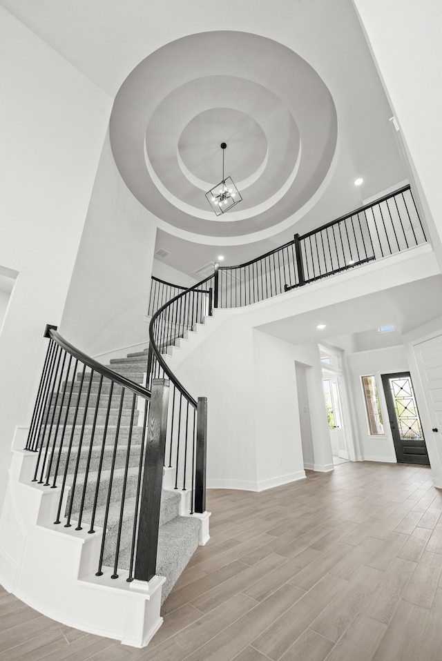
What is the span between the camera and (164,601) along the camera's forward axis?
1669 mm

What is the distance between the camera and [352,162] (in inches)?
209

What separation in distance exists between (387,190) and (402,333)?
308 centimetres

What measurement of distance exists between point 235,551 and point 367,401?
7155 mm

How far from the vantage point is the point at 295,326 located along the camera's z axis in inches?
198

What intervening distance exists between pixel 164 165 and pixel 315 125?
10.4 ft

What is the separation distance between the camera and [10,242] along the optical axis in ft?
9.75

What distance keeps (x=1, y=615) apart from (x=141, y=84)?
6.63m

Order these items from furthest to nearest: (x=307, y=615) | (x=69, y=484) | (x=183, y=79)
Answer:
(x=183, y=79) > (x=69, y=484) > (x=307, y=615)

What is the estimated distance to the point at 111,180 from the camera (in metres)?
5.48

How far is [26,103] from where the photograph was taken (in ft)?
11.4

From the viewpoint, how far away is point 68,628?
1.46 m

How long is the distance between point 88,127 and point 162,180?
242cm

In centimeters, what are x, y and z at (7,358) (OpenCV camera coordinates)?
(-212, 28, 273)

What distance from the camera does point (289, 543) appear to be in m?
2.47

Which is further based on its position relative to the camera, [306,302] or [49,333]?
[306,302]

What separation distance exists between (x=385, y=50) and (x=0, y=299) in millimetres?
3873

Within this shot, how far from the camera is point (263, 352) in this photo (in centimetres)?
520

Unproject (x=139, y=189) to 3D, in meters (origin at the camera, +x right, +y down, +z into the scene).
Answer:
(-1.86, -3.21, 6.25)

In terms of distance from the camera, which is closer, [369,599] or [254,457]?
[369,599]

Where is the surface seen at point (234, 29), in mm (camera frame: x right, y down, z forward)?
(192, -4289, 3910)

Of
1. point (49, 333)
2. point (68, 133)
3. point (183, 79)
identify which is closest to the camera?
point (49, 333)

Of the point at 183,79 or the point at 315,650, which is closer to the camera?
the point at 315,650
